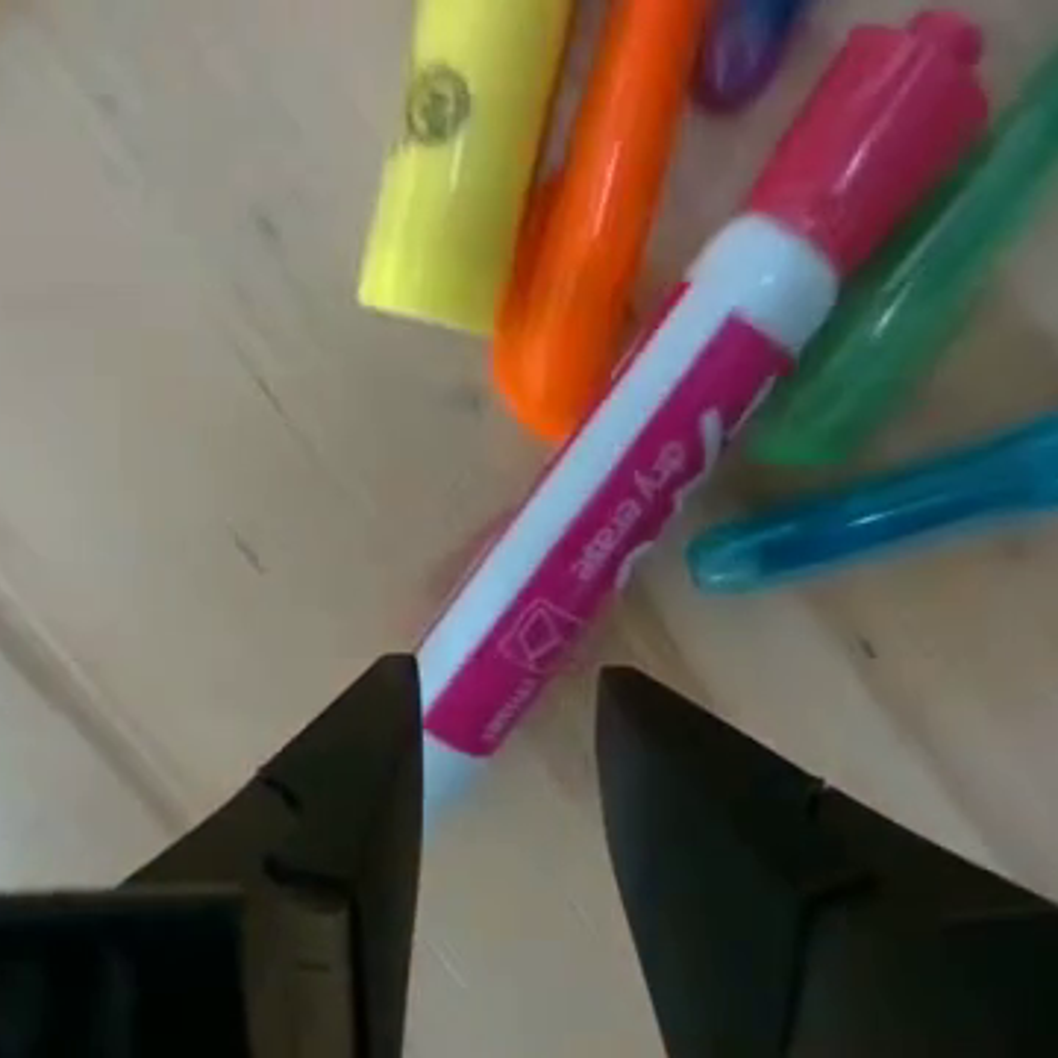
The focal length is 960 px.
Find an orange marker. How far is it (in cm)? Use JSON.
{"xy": [601, 207], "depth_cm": 11.8}
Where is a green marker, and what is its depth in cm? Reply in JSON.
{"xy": [971, 239], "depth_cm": 11.5}
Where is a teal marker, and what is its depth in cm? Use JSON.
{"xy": [1041, 465], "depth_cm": 11.8}
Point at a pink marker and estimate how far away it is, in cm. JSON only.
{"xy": [659, 471], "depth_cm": 11.6}
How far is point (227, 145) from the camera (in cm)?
13.1
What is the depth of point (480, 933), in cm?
15.0
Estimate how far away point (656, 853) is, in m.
0.085
